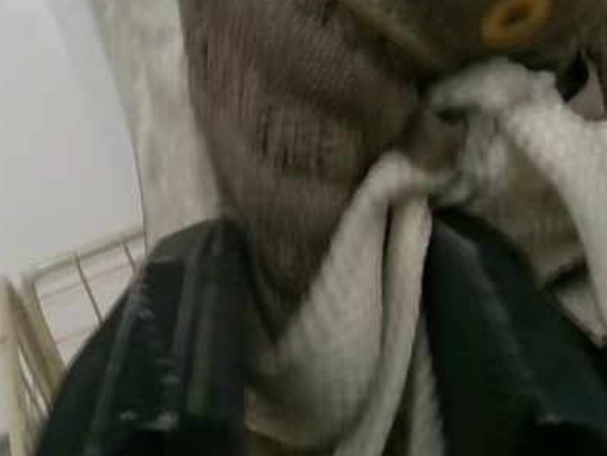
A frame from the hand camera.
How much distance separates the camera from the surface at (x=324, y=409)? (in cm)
8.4 cm
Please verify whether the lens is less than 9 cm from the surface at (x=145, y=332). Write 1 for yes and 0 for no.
1
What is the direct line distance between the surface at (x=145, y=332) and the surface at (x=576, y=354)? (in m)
0.045 m
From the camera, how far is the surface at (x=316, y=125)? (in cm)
7.5 cm
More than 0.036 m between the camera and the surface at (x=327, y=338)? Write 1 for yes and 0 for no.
1
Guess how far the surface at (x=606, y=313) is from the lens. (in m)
0.070 m
